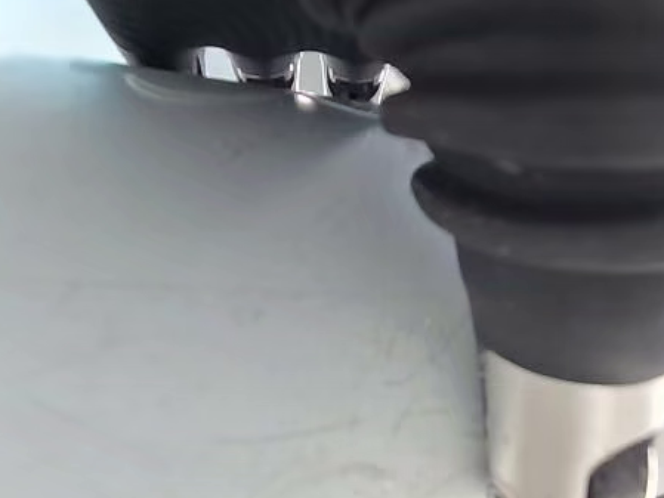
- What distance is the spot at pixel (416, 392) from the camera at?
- about 8 centimeters
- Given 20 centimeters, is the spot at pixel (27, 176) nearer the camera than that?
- yes
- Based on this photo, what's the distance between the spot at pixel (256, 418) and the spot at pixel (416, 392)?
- about 3 centimeters
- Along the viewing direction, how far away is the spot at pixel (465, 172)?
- about 6 centimeters
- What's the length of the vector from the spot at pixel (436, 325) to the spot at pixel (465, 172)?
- about 3 centimeters
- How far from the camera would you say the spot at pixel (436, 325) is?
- about 8 centimeters
